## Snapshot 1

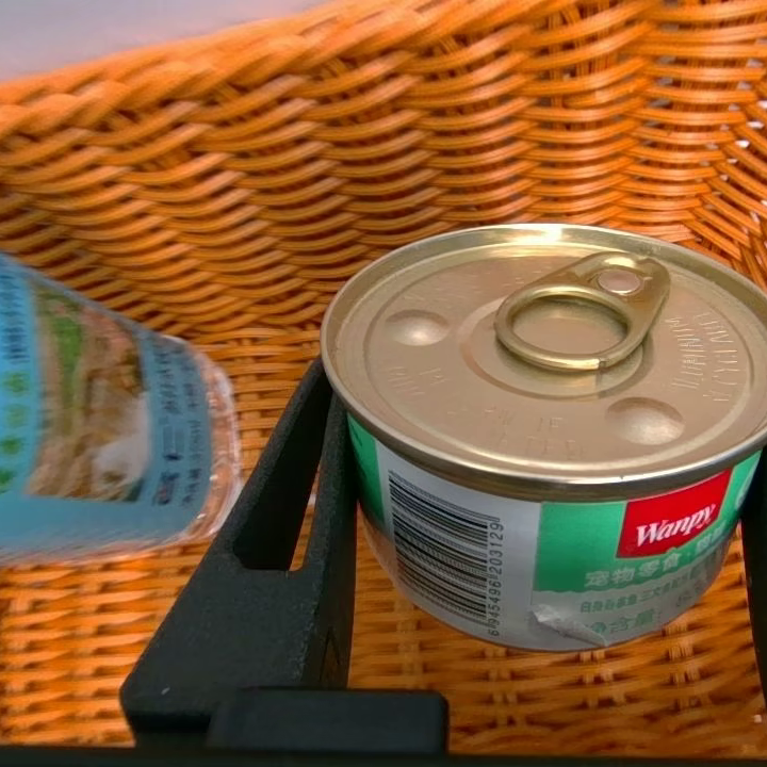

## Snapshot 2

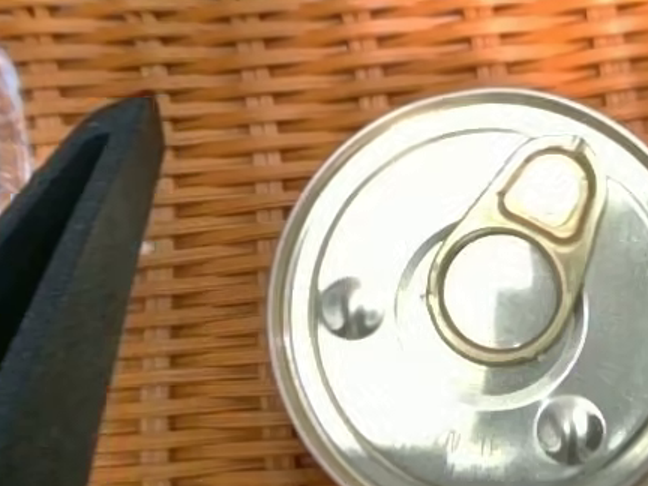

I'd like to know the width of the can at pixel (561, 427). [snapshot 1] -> 6.7 centimeters
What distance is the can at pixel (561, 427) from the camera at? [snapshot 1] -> 9.0 centimeters
